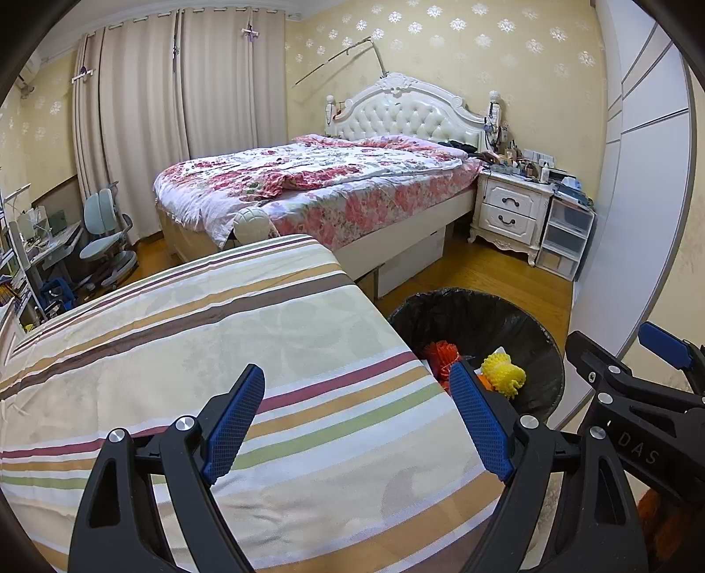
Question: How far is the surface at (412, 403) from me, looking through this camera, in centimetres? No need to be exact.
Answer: Roughly 20 cm

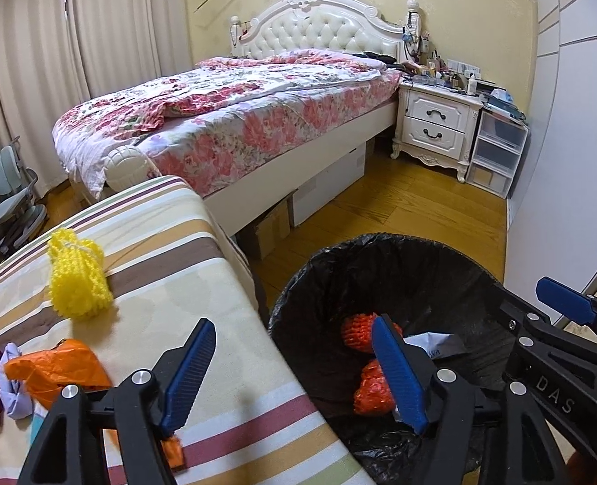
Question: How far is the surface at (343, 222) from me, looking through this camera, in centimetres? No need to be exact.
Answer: Roughly 123 cm

